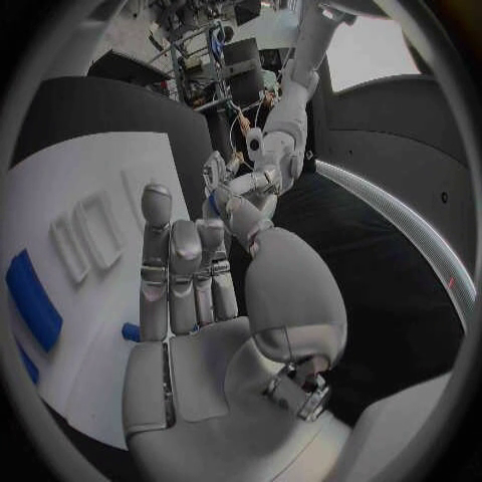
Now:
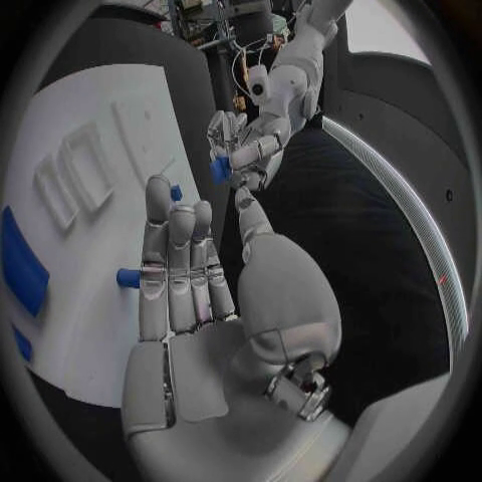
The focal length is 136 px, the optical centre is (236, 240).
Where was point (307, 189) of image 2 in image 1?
[306, 233]
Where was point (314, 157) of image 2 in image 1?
[310, 200]
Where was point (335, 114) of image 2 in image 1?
[327, 156]
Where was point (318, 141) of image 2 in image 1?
[312, 184]
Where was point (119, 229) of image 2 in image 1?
[126, 287]
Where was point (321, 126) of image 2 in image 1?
[315, 169]
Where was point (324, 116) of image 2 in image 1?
[317, 160]
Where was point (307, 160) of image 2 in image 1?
[303, 204]
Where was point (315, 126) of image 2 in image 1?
[309, 170]
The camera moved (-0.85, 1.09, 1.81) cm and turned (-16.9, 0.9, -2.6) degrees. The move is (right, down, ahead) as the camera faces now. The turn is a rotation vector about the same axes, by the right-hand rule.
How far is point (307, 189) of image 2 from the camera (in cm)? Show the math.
In image 1: (306, 233)
Lens distortion: too large to triangulate
Estimated depth: about 121.0 cm
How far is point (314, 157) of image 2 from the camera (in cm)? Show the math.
In image 1: (310, 200)
Lens distortion: too large to triangulate
Estimated depth: about 156.6 cm
